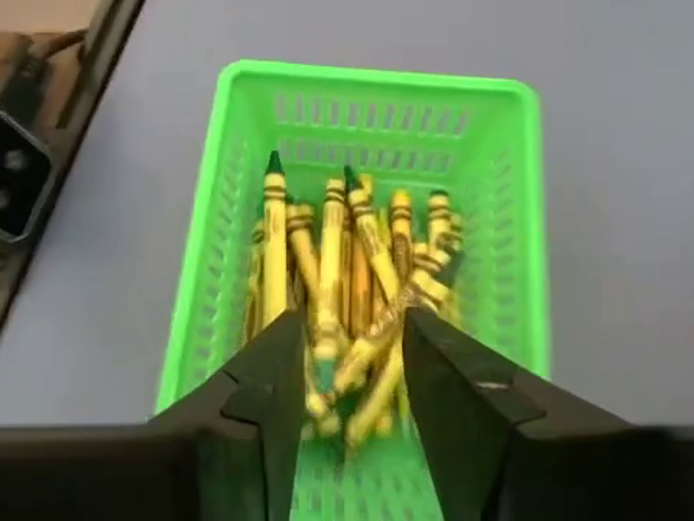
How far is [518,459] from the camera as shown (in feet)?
0.192

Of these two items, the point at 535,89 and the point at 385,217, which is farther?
the point at 535,89

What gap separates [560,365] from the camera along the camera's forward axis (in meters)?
0.202

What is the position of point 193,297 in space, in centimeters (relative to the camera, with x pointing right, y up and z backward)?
(-4.9, -1.2, -14.5)

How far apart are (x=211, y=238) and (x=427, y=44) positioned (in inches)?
6.41

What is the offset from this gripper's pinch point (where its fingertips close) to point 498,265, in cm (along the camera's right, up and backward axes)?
(5.1, 1.7, -5.7)

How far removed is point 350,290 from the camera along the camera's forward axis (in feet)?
0.621

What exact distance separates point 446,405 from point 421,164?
137mm

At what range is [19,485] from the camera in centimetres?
3.4

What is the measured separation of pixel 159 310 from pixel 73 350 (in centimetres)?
4.0

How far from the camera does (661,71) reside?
0.810ft

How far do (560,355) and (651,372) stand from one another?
3.7cm

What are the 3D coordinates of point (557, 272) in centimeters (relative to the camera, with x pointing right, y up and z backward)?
(9.2, -0.5, -21.3)

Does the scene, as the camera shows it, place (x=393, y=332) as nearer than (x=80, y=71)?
Yes

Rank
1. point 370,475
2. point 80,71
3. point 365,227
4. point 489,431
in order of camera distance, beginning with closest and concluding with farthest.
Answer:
point 489,431 < point 370,475 < point 365,227 < point 80,71

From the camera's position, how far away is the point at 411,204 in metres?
0.205

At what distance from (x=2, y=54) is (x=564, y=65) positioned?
0.870 feet

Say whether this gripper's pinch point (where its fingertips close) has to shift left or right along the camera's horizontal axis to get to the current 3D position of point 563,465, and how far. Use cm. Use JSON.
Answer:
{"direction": "right", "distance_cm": 2.1}

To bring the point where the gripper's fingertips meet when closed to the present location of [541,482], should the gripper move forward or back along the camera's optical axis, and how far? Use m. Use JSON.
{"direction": "back", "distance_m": 0.056}

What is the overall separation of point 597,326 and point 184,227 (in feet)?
0.611

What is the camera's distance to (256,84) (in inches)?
6.58

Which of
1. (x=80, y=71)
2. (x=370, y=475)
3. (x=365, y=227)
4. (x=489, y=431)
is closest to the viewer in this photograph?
(x=489, y=431)

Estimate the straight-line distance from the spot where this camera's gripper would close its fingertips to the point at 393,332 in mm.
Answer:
73

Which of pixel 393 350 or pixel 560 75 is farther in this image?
pixel 560 75

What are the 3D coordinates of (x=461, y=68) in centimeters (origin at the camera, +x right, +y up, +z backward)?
(5.8, 9.7, -24.3)

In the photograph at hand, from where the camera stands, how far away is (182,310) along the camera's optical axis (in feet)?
0.467

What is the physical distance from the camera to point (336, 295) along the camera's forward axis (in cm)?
18.1
